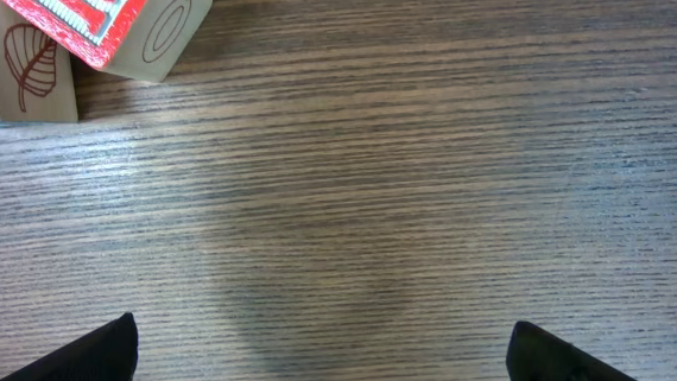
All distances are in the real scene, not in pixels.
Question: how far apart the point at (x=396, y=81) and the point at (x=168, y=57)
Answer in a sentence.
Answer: I get 6.4 centimetres.

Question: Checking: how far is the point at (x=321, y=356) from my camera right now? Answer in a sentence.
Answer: It's roughly 12.8 centimetres from the lens.

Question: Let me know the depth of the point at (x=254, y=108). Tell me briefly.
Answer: Roughly 11.3 centimetres from the viewpoint.

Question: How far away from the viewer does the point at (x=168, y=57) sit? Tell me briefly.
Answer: Somewhere near 10.3 centimetres.

